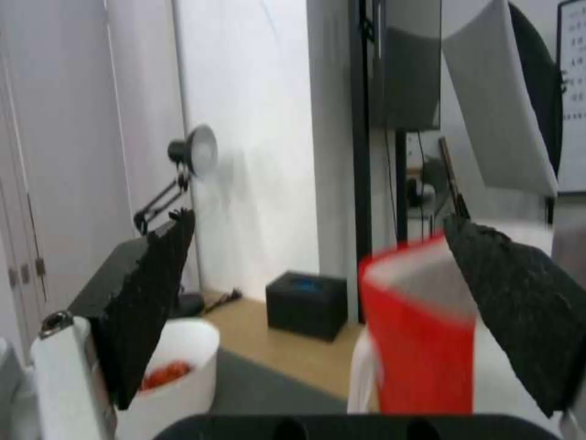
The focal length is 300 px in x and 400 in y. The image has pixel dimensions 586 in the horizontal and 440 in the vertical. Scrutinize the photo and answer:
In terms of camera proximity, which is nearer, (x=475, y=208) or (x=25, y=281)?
(x=25, y=281)

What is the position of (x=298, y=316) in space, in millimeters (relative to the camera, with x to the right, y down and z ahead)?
(10, 198, 812)

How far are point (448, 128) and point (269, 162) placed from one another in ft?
7.245

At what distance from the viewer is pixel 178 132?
43.31 inches

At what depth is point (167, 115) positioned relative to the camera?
43.84 inches

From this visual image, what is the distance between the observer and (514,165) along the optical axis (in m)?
1.499

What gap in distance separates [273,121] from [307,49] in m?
0.186

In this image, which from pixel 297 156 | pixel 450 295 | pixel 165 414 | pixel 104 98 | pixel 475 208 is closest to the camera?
pixel 450 295

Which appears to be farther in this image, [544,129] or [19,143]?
[544,129]

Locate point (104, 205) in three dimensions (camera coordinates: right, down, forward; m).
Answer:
(-0.765, -0.043, 1.196)

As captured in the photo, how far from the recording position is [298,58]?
2.743 feet

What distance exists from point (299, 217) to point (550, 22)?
2207 mm

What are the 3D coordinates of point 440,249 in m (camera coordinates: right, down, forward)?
(0.170, 0.026, 0.346)

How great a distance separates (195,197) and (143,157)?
284 mm

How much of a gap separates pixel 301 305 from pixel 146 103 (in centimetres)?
86.8

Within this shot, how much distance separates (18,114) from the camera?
3.093 ft

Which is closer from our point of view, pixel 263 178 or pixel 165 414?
pixel 165 414

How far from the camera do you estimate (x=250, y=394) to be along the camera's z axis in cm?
64.0

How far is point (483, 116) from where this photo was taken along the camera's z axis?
155.9 centimetres

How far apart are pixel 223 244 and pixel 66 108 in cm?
67.2

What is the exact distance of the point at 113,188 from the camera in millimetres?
1231

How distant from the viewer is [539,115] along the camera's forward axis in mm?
1380

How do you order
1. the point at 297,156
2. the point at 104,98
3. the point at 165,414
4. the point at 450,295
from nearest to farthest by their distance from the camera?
the point at 450,295 < the point at 165,414 < the point at 297,156 < the point at 104,98
